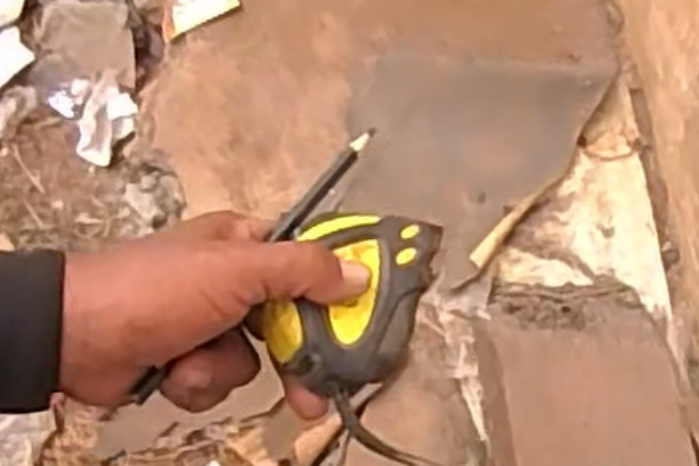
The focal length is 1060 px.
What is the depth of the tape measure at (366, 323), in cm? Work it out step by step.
Opposite edges: (392, 215), (329, 401)
Actual size ≈ 8.5 cm
Size in the image = √((392 - 329)² + (401 - 215)²) = 196 px
Depth = focal length × actual size / size in the image = 1060 × 8.5 / 196 = 46.0 cm
